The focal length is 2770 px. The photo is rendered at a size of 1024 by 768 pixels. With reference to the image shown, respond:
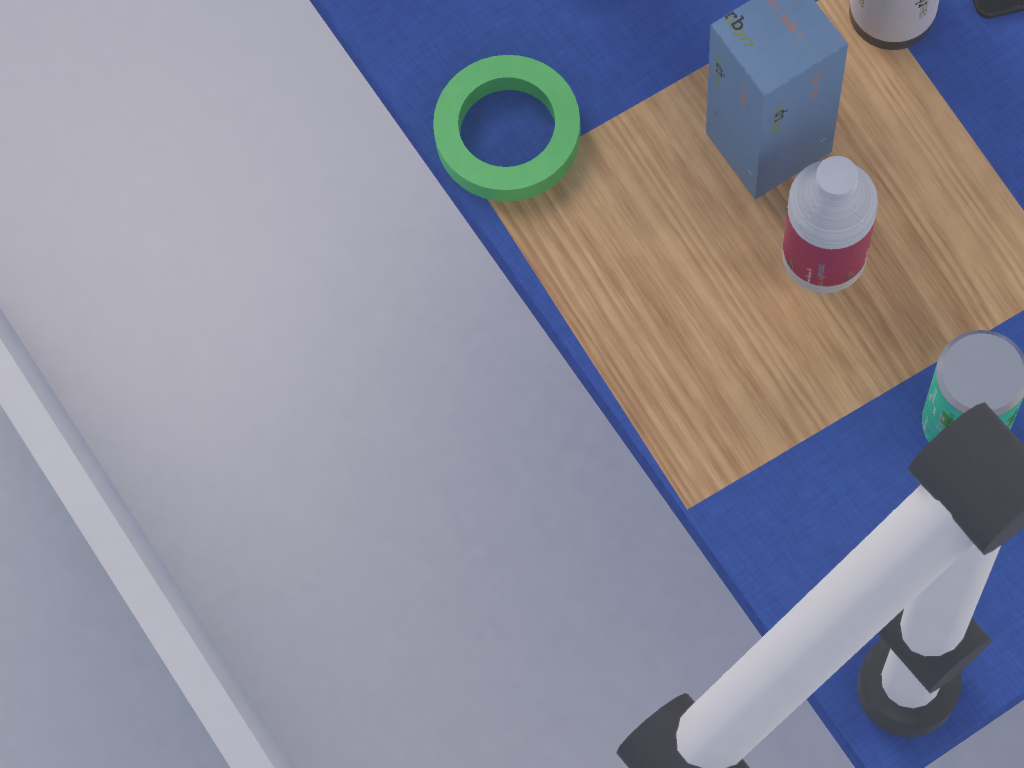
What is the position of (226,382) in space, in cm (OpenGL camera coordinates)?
(-31.2, 0.2, -303.2)

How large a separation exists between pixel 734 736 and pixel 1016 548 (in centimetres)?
53.4

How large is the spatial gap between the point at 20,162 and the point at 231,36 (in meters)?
0.278

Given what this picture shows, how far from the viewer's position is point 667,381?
2.116 meters

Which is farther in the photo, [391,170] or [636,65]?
[391,170]

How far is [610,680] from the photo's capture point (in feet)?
9.539

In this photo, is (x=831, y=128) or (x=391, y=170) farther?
(x=391, y=170)

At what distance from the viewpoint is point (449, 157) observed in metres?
2.156

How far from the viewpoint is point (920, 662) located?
1837 millimetres

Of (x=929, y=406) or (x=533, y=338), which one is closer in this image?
(x=929, y=406)

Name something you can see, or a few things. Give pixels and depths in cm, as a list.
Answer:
- bottle (829, 225): 201.8 cm

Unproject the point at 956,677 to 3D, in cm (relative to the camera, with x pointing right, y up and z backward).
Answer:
(32.0, -21.1, -199.8)

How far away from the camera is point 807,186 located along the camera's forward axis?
6.628 feet

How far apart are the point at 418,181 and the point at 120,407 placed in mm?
415

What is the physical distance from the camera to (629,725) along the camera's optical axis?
9.487ft

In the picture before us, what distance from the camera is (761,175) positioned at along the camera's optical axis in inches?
83.31

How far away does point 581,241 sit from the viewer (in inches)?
84.83

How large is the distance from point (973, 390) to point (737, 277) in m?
0.242
